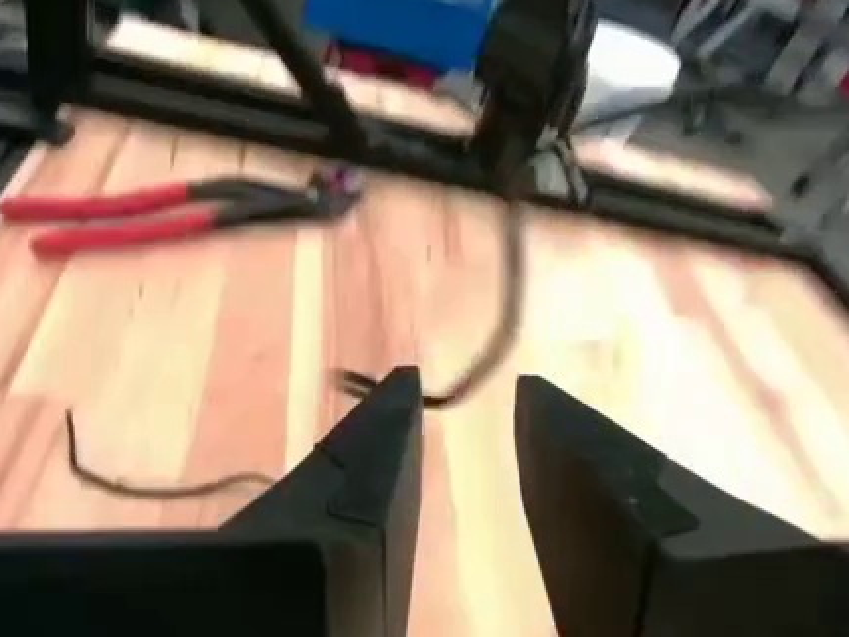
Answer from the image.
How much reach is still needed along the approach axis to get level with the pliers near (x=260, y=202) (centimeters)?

34.4 centimeters

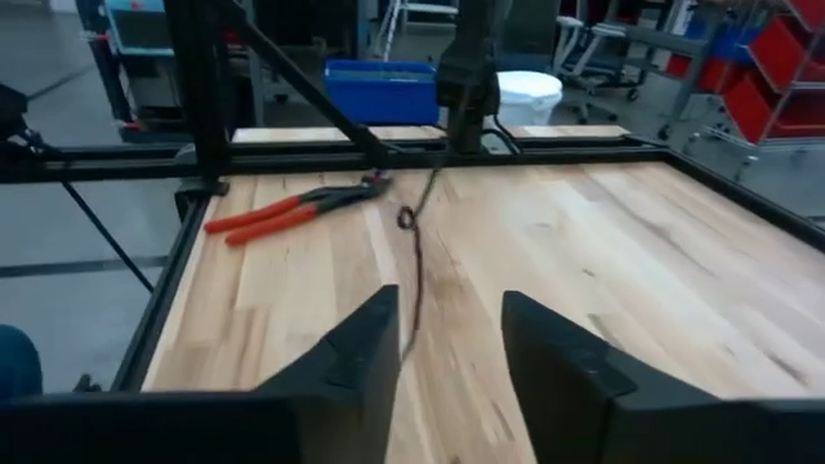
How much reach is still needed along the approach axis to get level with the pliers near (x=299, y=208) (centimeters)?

38.8 centimeters

